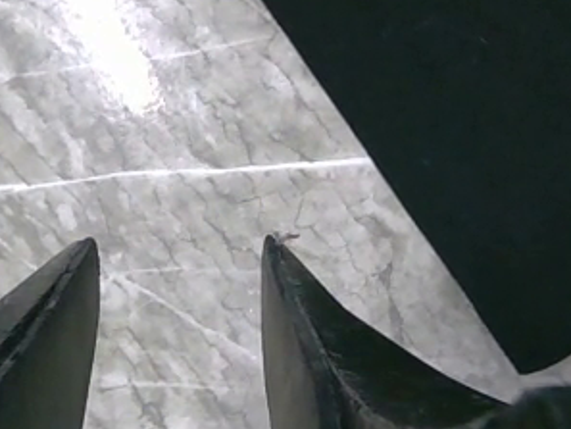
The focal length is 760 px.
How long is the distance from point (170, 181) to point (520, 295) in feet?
0.384

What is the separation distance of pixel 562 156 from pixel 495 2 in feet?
0.163

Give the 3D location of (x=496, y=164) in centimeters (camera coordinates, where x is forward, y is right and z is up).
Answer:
(23.6, 6.3, 1.5)

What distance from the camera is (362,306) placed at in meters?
0.252

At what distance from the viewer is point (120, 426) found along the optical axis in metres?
0.273

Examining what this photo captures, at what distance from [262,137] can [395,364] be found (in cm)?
16.6

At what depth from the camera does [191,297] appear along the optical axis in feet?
0.858

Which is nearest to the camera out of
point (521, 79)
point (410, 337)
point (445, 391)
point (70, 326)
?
point (445, 391)

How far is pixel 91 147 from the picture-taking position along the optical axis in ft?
0.855

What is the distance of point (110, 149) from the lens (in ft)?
0.851

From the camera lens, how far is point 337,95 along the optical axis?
241 mm

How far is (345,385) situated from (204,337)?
185 mm

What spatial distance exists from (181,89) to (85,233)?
0.062 m

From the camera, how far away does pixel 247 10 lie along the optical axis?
0.803ft

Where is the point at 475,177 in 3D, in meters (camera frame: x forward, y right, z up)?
(0.237, 0.057, 0.011)

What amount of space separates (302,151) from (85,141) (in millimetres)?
77

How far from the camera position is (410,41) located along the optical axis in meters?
0.235

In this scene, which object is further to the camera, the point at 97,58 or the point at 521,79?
the point at 97,58

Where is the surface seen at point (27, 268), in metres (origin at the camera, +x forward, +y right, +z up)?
(0.271, -0.095, -0.020)

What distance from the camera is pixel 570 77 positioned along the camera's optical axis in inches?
9.01

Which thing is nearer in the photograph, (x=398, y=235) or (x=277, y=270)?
(x=277, y=270)

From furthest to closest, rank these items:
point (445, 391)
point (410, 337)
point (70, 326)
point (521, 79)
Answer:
point (410, 337), point (521, 79), point (70, 326), point (445, 391)

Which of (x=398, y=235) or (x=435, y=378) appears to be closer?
(x=435, y=378)
